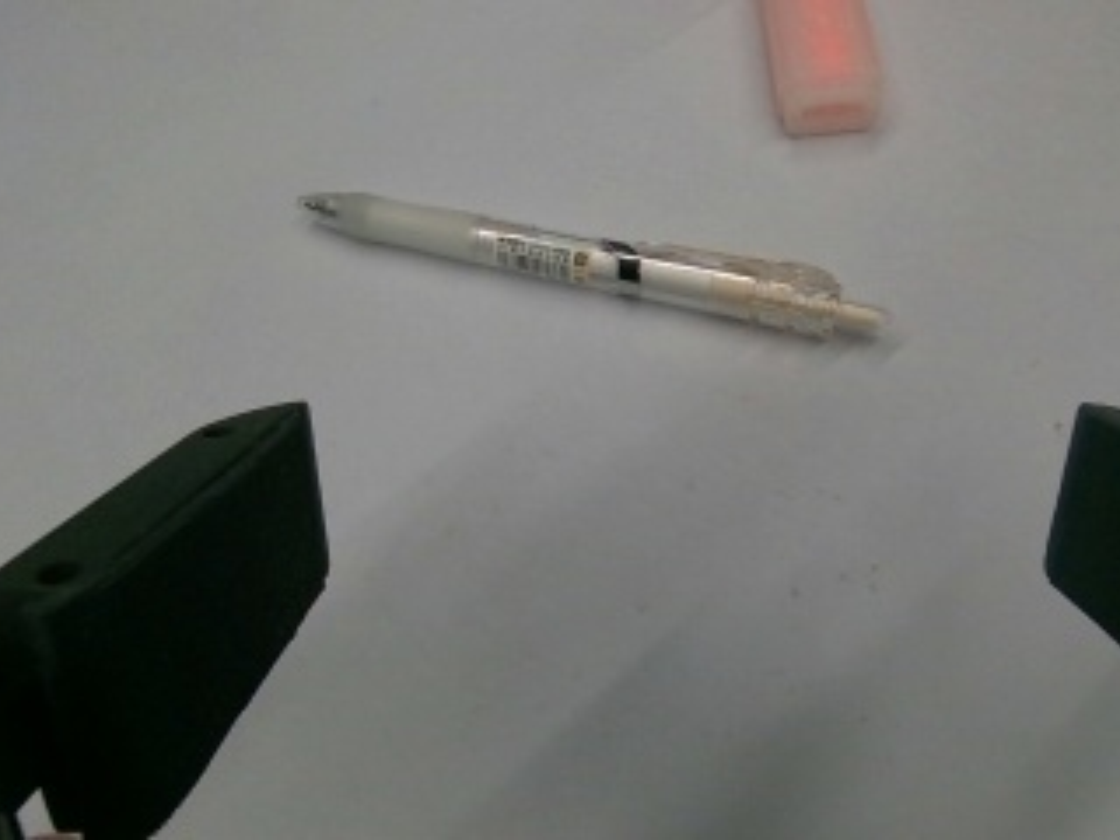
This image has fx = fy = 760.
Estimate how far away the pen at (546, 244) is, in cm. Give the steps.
Real span: about 14.6 cm
Endpoints: (314, 194), (885, 318)
Span in the image = sqrt((885 - 314)^2 + (318 - 194)^2) = 584 px
Distance from the camera = focal length * real span / span in the image = 760 * 14.6 / 584 = 19.0 cm
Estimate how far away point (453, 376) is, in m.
0.17
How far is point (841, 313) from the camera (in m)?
0.17
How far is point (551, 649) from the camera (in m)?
0.14
